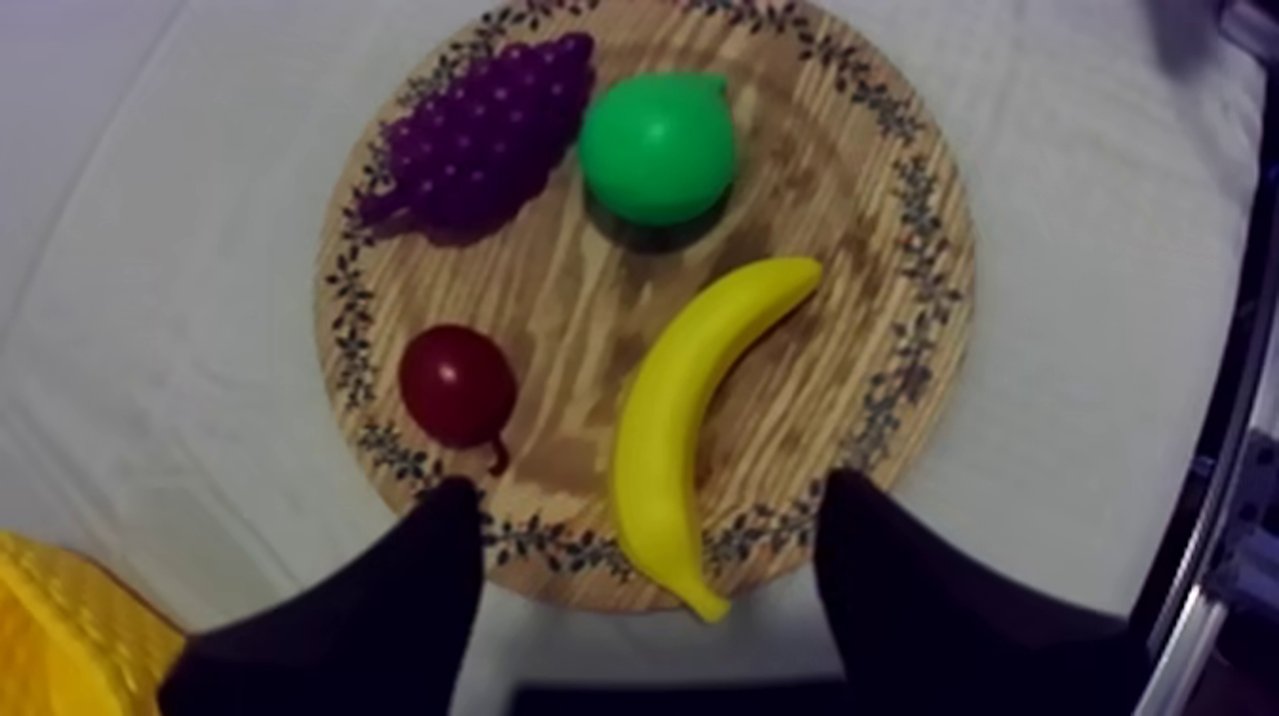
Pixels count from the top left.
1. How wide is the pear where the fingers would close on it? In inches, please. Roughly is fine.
Roughly 3 in
